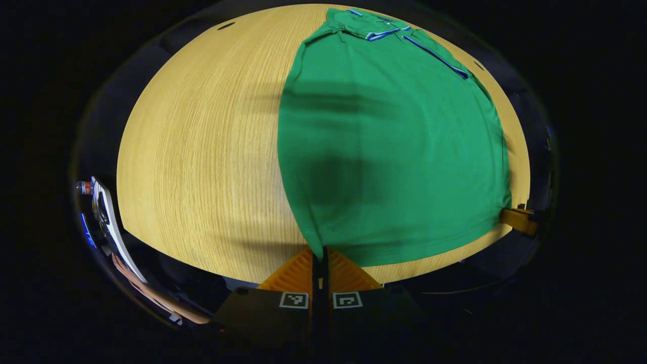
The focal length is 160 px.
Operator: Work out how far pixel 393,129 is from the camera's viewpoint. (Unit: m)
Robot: Somewhere near 0.138 m.
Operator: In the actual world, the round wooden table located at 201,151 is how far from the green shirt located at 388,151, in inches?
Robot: Somewhere around 7.4 in.
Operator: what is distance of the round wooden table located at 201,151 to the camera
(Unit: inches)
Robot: Estimated at 5.2 in.
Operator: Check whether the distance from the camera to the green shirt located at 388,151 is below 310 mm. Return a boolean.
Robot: true
